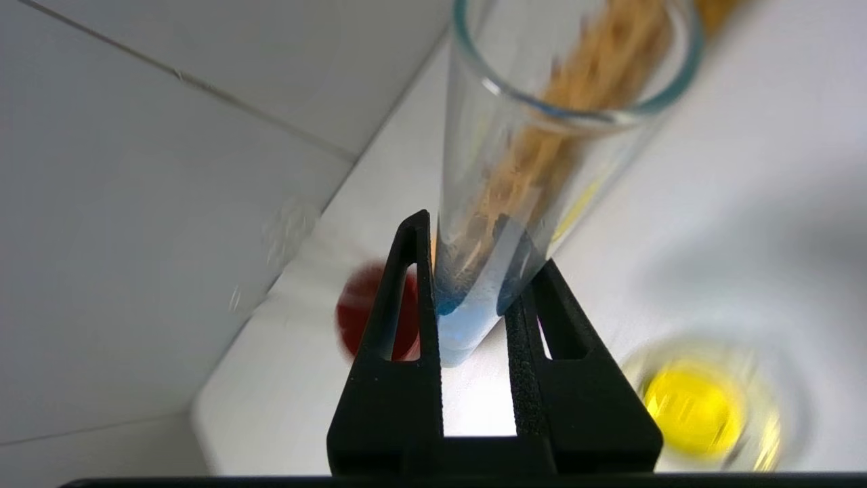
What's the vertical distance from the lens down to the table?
approx. 14 in
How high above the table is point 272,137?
approx. 4 in
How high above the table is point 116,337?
approx. 5 in
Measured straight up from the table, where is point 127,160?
approx. 8 in
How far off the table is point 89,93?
approx. 9 in
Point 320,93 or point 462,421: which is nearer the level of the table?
point 462,421
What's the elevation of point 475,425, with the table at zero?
approx. 0 in
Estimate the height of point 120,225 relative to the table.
approx. 7 in
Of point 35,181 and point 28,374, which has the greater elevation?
point 35,181
